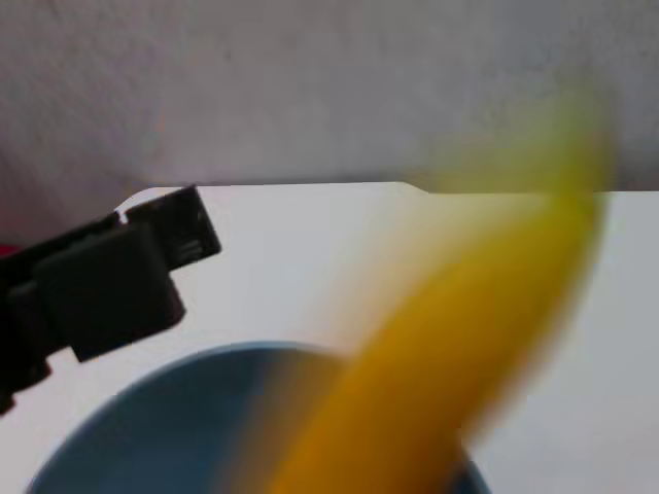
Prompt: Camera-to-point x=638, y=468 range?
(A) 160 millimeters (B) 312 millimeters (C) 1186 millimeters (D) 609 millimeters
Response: B

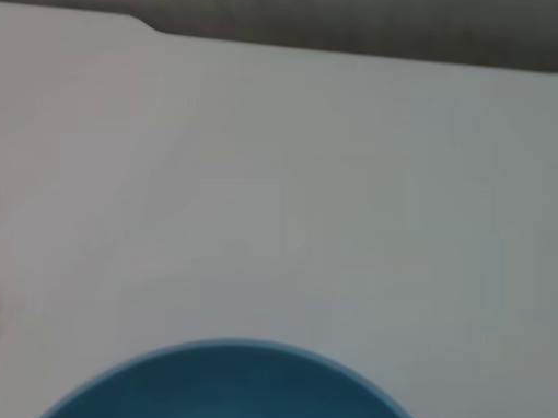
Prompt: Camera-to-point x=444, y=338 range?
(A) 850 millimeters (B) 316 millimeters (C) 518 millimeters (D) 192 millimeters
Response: B

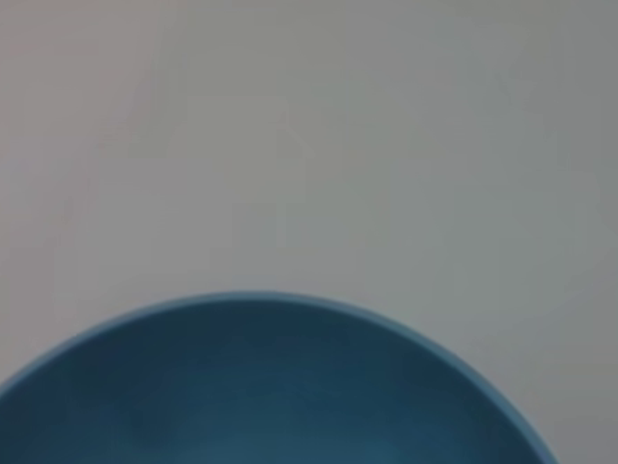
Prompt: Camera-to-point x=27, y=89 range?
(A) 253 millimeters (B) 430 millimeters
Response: B

